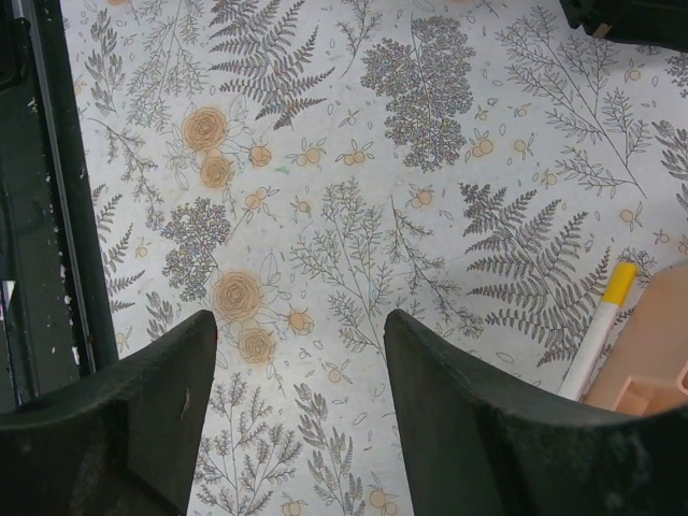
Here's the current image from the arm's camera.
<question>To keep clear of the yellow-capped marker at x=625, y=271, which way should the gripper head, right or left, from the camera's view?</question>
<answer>Left</answer>
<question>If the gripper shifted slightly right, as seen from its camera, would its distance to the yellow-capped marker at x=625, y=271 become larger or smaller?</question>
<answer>Smaller</answer>
